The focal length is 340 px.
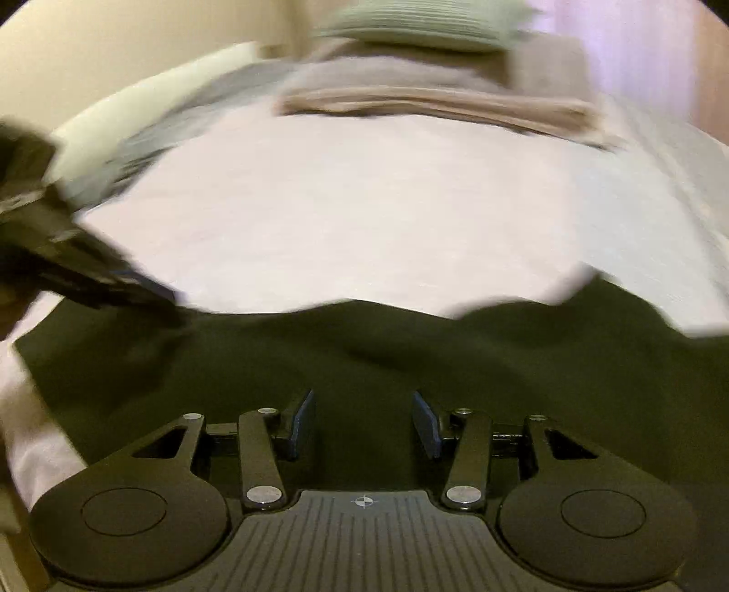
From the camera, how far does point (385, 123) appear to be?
1.819 feet

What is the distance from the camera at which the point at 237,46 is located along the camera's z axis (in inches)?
45.84

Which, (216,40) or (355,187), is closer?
(355,187)

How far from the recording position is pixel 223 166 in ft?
1.755

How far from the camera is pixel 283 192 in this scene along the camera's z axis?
41.8 cm

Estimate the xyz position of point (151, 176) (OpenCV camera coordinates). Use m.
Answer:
(-0.460, -0.310, 0.608)

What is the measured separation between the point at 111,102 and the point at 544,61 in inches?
51.75

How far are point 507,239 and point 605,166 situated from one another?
0.308m

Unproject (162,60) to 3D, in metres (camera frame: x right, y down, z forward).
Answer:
(-0.826, -1.074, 0.942)

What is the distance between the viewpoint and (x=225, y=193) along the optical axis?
0.452 m

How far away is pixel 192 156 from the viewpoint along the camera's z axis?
62.5 centimetres

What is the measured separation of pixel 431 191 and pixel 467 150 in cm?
14.4

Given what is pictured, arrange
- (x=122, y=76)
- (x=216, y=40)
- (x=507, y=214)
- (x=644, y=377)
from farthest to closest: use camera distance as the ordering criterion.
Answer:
(x=216, y=40) → (x=122, y=76) → (x=507, y=214) → (x=644, y=377)

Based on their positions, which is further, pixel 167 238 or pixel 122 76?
pixel 122 76

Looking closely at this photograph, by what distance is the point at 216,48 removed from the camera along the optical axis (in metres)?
1.137

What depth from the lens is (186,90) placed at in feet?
3.324

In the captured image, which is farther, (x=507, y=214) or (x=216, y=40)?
(x=216, y=40)

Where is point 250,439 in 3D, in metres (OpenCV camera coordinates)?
(-0.027, 0.032, 0.080)

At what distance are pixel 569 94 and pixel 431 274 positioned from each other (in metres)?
0.488

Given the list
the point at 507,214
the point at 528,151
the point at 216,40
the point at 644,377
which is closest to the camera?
the point at 644,377

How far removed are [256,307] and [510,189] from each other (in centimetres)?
31.4

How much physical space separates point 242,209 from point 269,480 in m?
0.404

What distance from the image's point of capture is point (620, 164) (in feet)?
1.278
